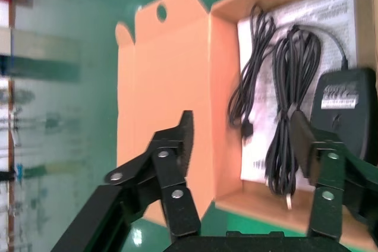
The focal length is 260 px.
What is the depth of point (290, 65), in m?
0.277
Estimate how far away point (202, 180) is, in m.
0.342
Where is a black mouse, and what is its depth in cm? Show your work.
Position in the image: (344, 109)
Edge pixels: (311, 115), (377, 115)
Apparent size = 377 − 311 = 66 px
True size ≈ 5.6 cm
Distance from the camera = focal length × true size / apparent size = 260 × 5.6 / 66 = 22.1 cm
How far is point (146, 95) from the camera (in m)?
0.444
